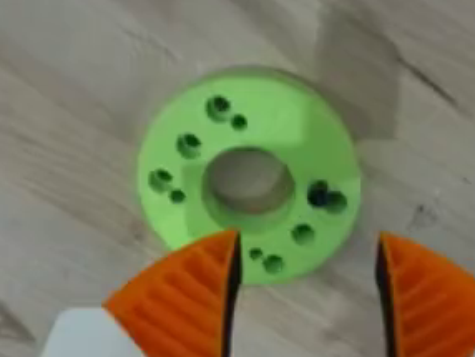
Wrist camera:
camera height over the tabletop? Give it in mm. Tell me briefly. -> The camera is 235 millimetres above the tabletop.
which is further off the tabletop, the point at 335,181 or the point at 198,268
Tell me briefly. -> The one that's higher is the point at 198,268.
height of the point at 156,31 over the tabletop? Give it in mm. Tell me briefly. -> Relative to the tabletop, the height of the point at 156,31 is 0 millimetres.
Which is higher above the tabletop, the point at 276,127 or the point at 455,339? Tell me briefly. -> Of the point at 276,127 and the point at 455,339, the point at 455,339 is higher.
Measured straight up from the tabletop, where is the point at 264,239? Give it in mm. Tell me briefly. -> Measured up from the tabletop, the point at 264,239 is at 19 millimetres.
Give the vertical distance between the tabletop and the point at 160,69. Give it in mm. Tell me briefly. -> The point at 160,69 is 0 millimetres above the tabletop.
